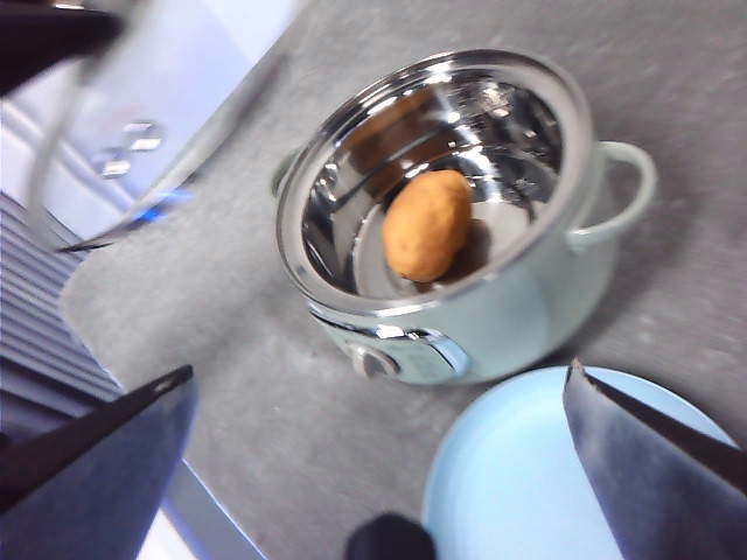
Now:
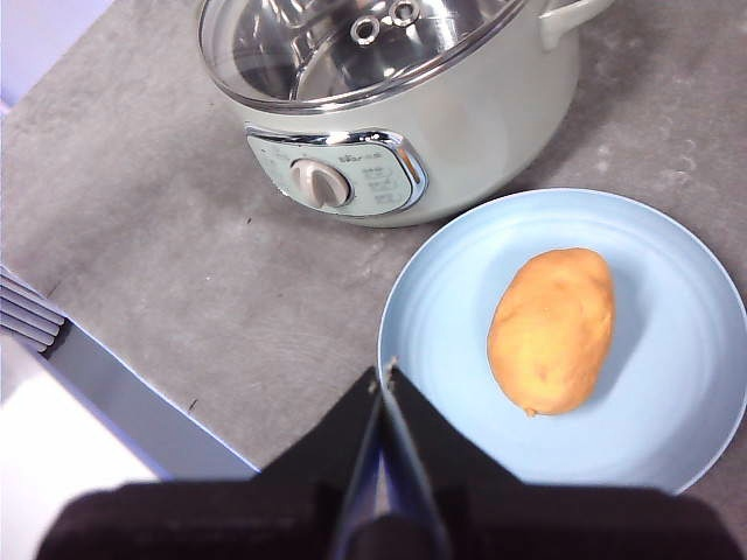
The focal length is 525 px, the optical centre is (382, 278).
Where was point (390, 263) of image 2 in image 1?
[438, 415]
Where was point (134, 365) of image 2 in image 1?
[212, 489]
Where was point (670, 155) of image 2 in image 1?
[713, 333]
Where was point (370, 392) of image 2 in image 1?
on the gripper
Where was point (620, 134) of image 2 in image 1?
[663, 304]
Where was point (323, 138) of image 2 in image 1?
[373, 332]
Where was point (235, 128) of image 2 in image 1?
hidden
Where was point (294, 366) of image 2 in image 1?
[349, 512]
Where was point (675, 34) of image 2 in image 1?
[723, 197]
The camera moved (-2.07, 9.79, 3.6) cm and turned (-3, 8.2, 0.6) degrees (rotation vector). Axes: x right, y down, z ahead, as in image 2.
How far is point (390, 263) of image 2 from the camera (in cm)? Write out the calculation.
Match in image 1: (438, 415)
Lens distortion: small
Corrected for the turn = (438, 415) rotated by (3, -8.2, -0.6) degrees = (364, 385)
Disparity in y = 385 - 263 = 122 px
Pixels from centre = 385 - 278 = 107 px
Depth = (focal length * move down - pixels from centre * move ahead) / disparity = (525 * 9.79 - 107 * 3.6) / 122 = (5139.75 - 385.2) / 122 = 4754.55 / 122 = 39.0 cm
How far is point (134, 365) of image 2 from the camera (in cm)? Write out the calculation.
Match in image 1: (212, 489)
Lens distortion: small
Corrected for the turn = (212, 489) rotated by (3, -8.2, -0.6) degrees = (131, 471)
Disparity in y = 471 - 365 = 106 px
Pixels from centre = 471 - 278 = 193 px
Depth = (focal length * move down - pixels from centre * move ahead) / disparity = (525 * 9.79 - 193 * 3.6) / 106 = (5139.75 - 694.8) / 106 = 4444.95 / 106 = 41.9 cm
